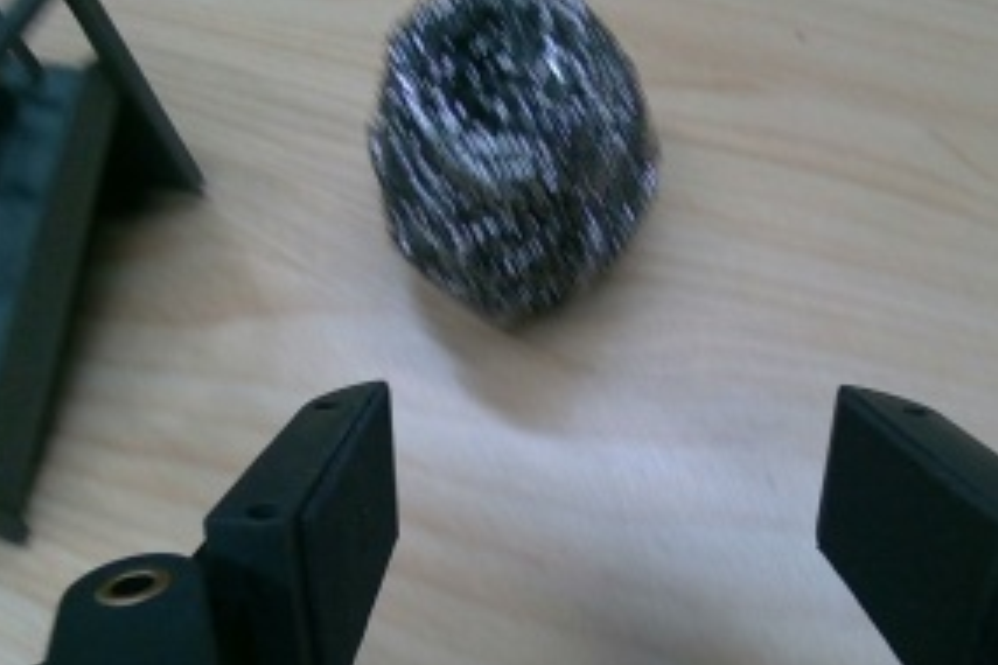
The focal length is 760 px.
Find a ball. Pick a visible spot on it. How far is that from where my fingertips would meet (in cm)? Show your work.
Where the fingertips would meet: at (608, 456), depth ≈ 11.2 cm
Ball: at (513, 148), depth ≈ 13.3 cm
Forward = object depth - fingertip depth = 13.3 - 11.2 = 2.1 cm
Right of the fingertips ≈ -1.5 cm
Down from the fingertips ≈ -5.3 cm
Total distance = √(forward² + right² + down²) = √(2.1² + (-1.5)² + (-5.3)²) = 5.9 cm
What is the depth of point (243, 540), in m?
0.07
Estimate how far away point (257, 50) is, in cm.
21.1
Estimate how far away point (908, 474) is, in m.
0.08
